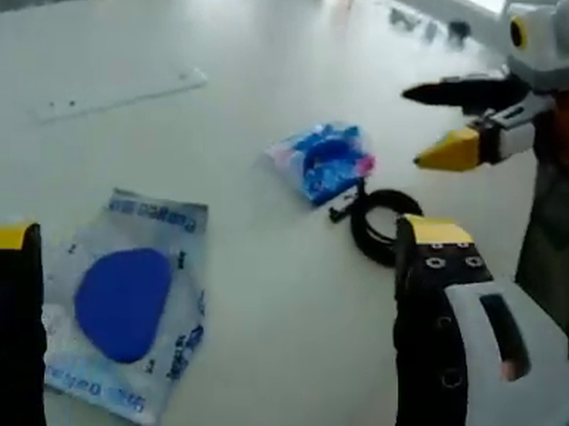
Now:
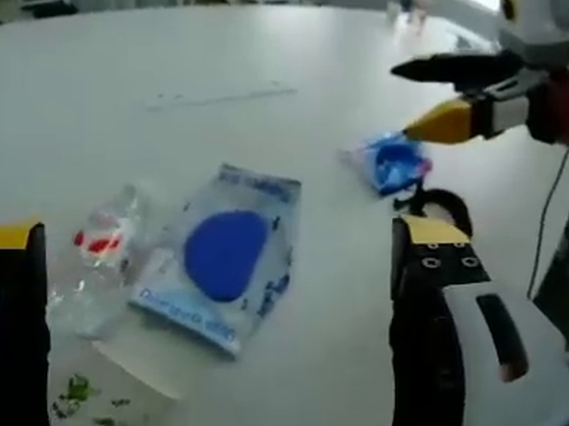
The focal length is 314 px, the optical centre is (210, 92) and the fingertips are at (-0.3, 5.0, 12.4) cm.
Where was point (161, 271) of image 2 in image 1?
[51, 332]
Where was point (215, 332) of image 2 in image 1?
[121, 403]
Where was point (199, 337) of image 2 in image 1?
[102, 411]
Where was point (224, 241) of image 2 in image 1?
[121, 288]
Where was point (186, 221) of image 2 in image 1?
[73, 267]
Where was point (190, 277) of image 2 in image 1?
[86, 336]
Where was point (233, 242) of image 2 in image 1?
[132, 289]
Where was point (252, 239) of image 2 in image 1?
[154, 283]
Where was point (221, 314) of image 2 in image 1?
[127, 379]
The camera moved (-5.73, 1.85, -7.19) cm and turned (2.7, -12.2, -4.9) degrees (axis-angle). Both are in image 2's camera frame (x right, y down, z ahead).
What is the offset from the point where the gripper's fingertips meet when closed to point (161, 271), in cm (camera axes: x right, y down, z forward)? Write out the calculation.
Same point in image 1: (51, 332)
Lens distortion: too large to triangulate
Depth by eye ≈ 25.4 cm
Right of the camera ≈ -4.5 cm
Down from the camera ≈ 16.6 cm
From the fingertips = (right, down, depth) - fingertips = (-4.5, 16.6, 25.4) - (-0.3, 5.0, 12.4) = (-4.2, 11.6, 13.0) cm
Between the fingers? no
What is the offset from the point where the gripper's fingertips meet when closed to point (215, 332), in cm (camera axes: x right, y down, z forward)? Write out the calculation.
Same point in image 1: (121, 403)
Lens distortion: too large to triangulate
Depth by eye ≈ 20.3 cm
Right of the camera ≈ 0.4 cm
Down from the camera ≈ 19.7 cm
From the fingertips = (right, down, depth) - fingertips = (0.4, 19.7, 20.3) - (-0.3, 5.0, 12.4) = (0.7, 14.7, 7.9) cm
Between the fingers? no
